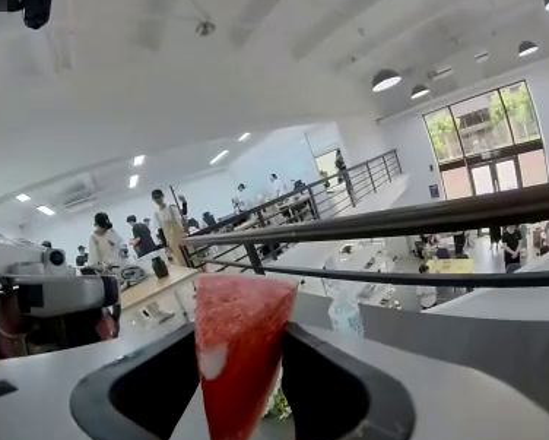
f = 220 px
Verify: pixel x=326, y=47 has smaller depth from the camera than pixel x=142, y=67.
no

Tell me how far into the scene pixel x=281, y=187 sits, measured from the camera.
around 5.95 metres

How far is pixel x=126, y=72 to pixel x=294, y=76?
around 3.07 metres

